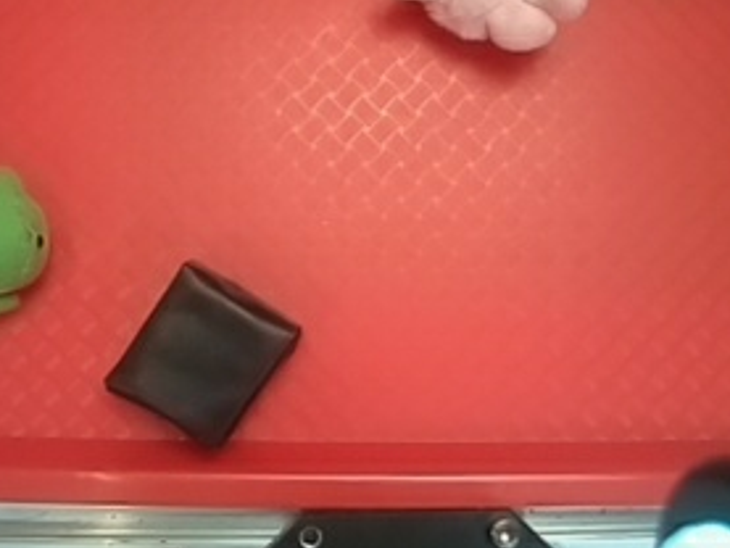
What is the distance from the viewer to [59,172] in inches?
11.05

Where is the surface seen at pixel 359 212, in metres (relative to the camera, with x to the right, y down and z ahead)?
(-0.002, -0.020, 0.284)

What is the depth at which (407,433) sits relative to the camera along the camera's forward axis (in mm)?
282

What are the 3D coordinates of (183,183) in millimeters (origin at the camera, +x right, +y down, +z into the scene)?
(-59, -30, 282)

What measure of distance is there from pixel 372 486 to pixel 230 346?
6.0 centimetres

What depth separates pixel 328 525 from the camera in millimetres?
265

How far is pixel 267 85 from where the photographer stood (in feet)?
0.93

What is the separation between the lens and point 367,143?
0.934ft

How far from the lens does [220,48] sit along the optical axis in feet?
0.93

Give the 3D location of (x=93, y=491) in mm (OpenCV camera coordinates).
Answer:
(-83, 67, 264)

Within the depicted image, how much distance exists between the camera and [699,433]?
11.25 inches

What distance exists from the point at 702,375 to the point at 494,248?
8.0cm

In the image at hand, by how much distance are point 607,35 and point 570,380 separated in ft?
0.38

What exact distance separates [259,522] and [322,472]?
0.03 metres

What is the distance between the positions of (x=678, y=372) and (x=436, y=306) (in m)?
0.08

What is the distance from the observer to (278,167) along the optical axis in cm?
28.4

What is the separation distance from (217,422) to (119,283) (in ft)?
0.19

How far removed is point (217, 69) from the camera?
11.16 inches
